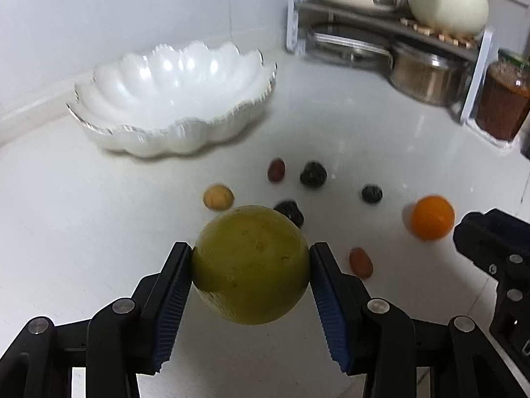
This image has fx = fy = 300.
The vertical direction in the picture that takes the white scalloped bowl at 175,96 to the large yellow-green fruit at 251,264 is down.
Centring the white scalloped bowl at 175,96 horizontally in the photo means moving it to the right.
